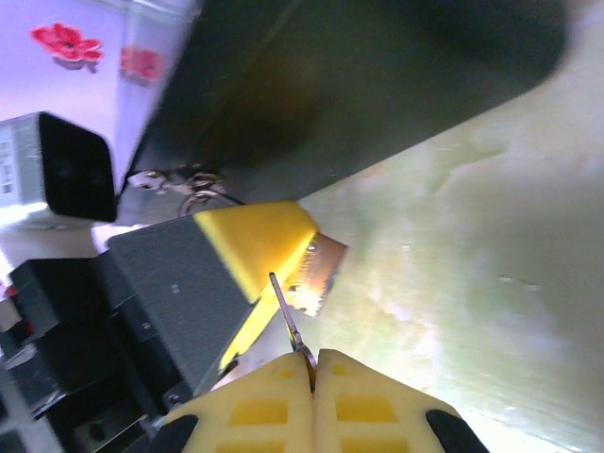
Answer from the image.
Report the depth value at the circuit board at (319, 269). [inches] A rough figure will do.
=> About 5in from the camera.
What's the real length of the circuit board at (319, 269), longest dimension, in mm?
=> Somewhere around 29mm.
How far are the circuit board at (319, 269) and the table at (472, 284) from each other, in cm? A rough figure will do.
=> I'd say 5cm.
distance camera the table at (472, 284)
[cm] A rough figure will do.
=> About 11cm.
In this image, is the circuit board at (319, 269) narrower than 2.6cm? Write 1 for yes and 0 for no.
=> 1
